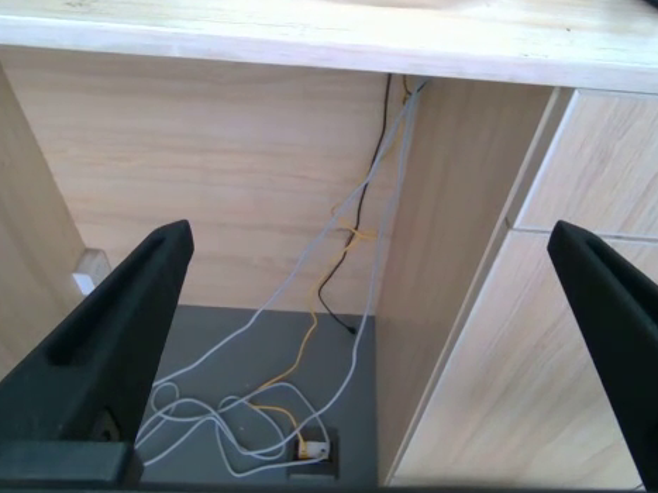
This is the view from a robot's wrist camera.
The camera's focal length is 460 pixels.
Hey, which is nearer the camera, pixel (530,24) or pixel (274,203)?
Pixel (530,24).
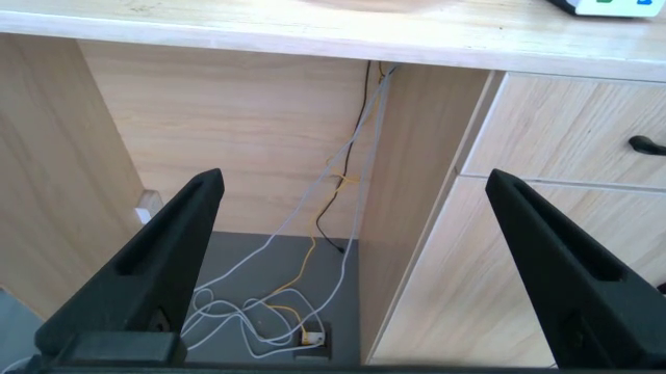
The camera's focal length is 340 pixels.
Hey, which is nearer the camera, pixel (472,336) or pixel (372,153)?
Pixel (472,336).
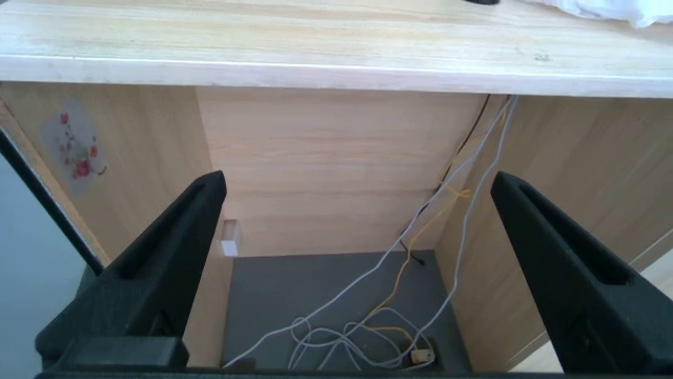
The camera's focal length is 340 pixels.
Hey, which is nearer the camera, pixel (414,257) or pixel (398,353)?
Pixel (398,353).
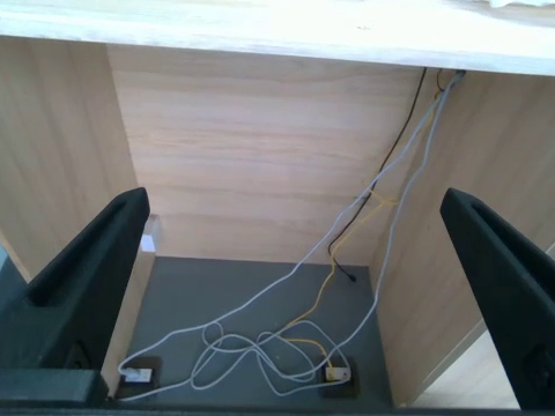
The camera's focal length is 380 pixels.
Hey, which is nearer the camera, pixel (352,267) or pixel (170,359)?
Pixel (170,359).
